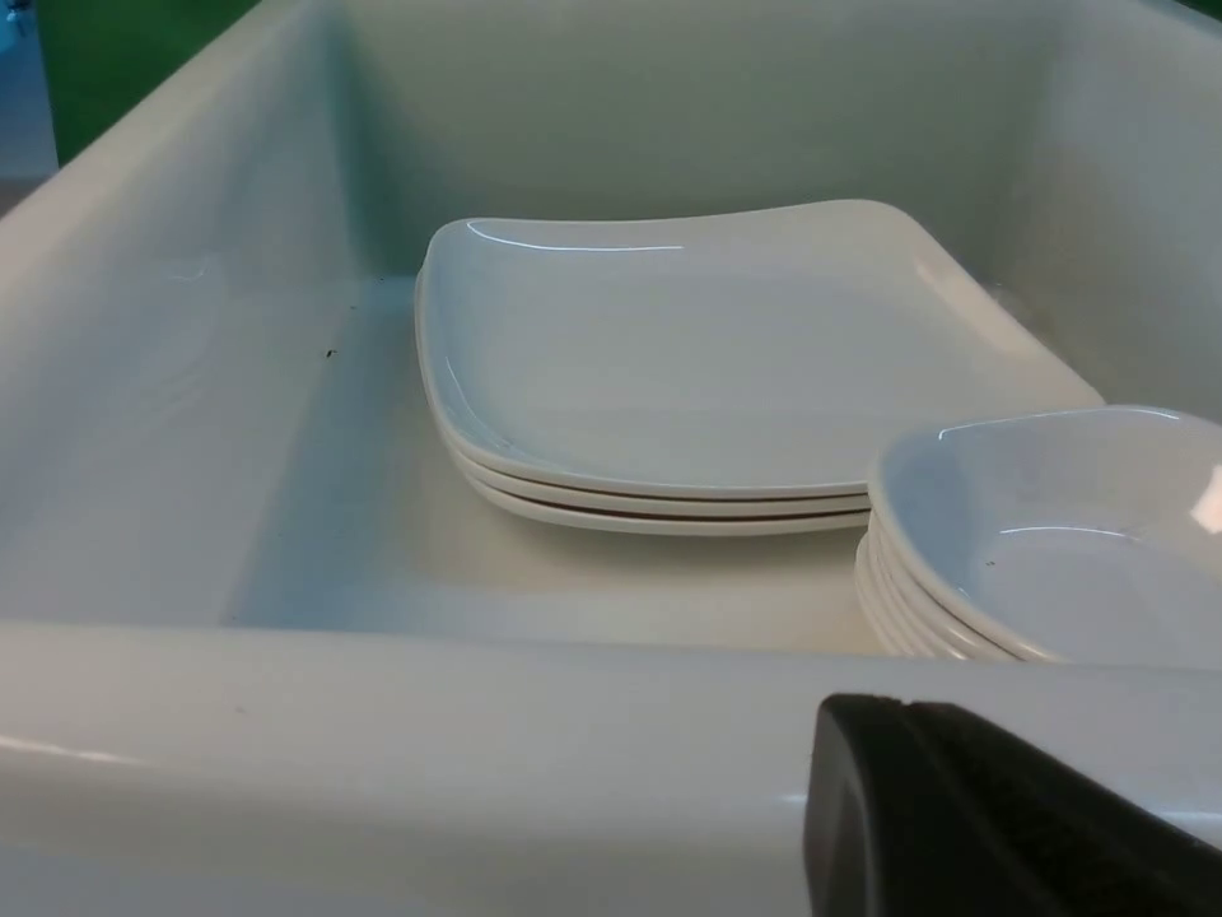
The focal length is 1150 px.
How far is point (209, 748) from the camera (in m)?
0.134
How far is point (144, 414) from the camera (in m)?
0.322
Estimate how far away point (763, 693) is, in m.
0.139
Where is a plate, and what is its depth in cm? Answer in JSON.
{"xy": [700, 358], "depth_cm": 46.7}
